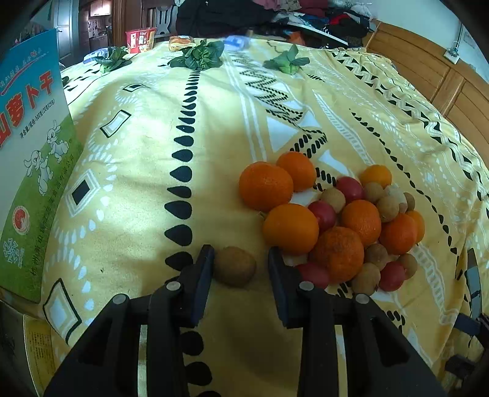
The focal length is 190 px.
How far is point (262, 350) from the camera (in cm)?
8.2
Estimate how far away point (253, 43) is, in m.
0.674
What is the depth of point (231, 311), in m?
0.095
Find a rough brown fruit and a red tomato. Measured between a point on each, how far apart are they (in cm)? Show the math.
Rough brown fruit: at (235, 266), depth ≈ 10.2 cm
Red tomato: at (314, 273), depth ≈ 10.9 cm
Difference across the image ≈ 5.1 cm
Depth difference = 10.9 − 10.2 = 0.7 cm
Straight-line distance = √(difference across the image² + depth difference²) = √(5.1² + 0.7²) = 5.1 cm
